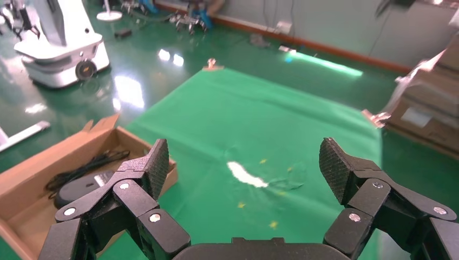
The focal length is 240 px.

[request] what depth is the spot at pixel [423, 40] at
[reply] The spot at pixel [423, 40] sits 7.6 feet from the camera.
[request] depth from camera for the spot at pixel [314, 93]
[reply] The camera sees the spot at pixel [314, 93] at a depth of 7.1 feet.
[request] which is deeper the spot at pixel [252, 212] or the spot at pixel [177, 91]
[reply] For the spot at pixel [252, 212] versus the spot at pixel [177, 91], the deeper object is the spot at pixel [177, 91].
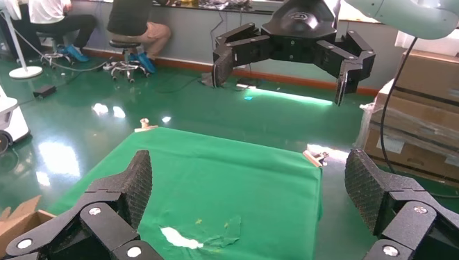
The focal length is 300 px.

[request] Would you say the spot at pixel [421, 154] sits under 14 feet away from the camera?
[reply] yes
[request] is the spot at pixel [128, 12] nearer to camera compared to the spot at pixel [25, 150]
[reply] no
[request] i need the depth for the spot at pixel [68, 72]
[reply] The photo places the spot at pixel [68, 72] at a depth of 11.6 feet.
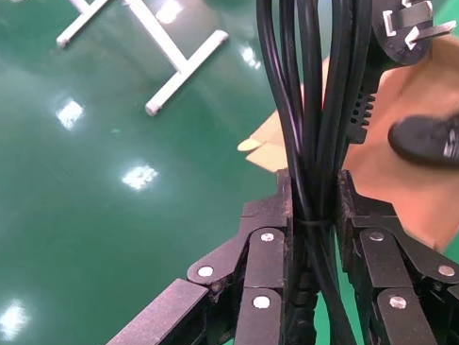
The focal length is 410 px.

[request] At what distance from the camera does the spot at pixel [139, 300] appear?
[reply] From where the picture was taken, the spot at pixel [139, 300] is about 4.7 feet away.
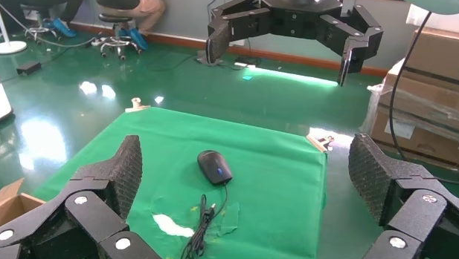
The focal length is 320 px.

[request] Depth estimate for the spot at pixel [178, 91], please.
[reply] The spot at pixel [178, 91] is at a depth of 8.9 feet.
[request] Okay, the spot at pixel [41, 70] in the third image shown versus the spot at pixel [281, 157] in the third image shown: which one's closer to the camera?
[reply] The spot at pixel [41, 70] in the third image shown and the spot at pixel [281, 157] in the third image shown differ in depth, and the closer of them is the spot at pixel [281, 157] in the third image shown.
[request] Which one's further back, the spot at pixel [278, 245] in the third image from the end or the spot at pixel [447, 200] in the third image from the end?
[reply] Of the pair the spot at pixel [278, 245] in the third image from the end and the spot at pixel [447, 200] in the third image from the end, the one farther out is the spot at pixel [447, 200] in the third image from the end.
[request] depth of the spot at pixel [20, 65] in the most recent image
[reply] Seen from the camera, the spot at pixel [20, 65] in the most recent image lies at a depth of 10.0 feet.
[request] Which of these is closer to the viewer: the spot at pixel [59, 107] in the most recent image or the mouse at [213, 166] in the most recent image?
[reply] When the spot at pixel [59, 107] in the most recent image and the mouse at [213, 166] in the most recent image are compared by distance to the camera, the closer is the mouse at [213, 166] in the most recent image.
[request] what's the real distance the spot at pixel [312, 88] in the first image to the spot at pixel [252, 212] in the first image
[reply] The estimated distance from the spot at pixel [252, 212] in the first image to the spot at pixel [312, 88] in the first image is 6.6 feet.
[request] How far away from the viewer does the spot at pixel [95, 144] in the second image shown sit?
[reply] The range from the camera to the spot at pixel [95, 144] in the second image shown is 7.5 feet.
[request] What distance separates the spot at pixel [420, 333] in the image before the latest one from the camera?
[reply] Measured from the camera, the spot at pixel [420, 333] in the image before the latest one is 0.3 feet away.
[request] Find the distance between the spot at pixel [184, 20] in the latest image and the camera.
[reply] The distance from the camera to the spot at pixel [184, 20] in the latest image is 11.4 feet.
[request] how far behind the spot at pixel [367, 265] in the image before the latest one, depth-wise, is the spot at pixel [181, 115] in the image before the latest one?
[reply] The depth gap between the spot at pixel [367, 265] in the image before the latest one and the farther spot at pixel [181, 115] in the image before the latest one is 5.3 feet.
